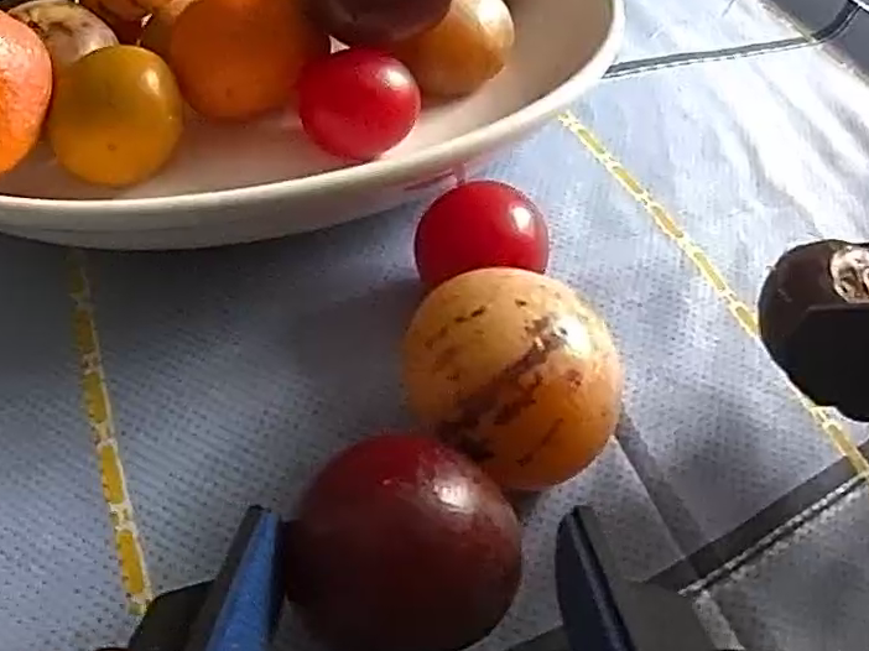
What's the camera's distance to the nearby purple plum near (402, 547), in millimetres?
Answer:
Approximately 111 millimetres.
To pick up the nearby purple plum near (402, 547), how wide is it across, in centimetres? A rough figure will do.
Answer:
About 4 centimetres across.
